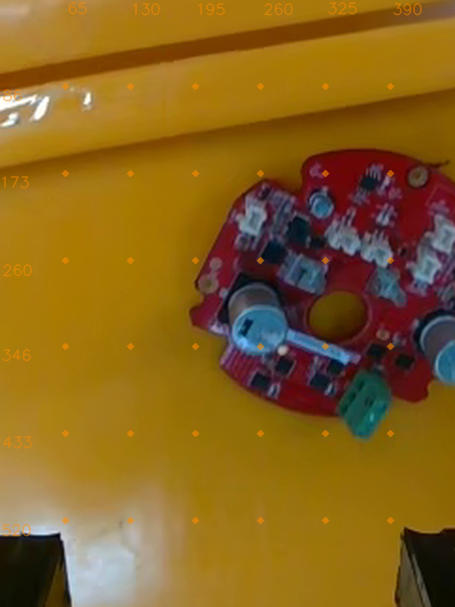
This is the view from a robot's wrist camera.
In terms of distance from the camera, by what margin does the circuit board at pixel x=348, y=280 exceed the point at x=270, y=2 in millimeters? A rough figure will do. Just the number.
84
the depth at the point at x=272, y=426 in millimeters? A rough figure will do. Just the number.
255
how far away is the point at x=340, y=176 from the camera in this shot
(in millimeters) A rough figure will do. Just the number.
212
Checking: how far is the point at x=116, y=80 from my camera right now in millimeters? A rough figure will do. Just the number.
144
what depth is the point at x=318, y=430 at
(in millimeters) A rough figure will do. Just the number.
258
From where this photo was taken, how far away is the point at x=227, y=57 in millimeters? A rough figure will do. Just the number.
147
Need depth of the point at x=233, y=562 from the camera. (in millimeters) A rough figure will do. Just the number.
272
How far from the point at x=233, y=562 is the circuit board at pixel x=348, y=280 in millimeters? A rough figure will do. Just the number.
112
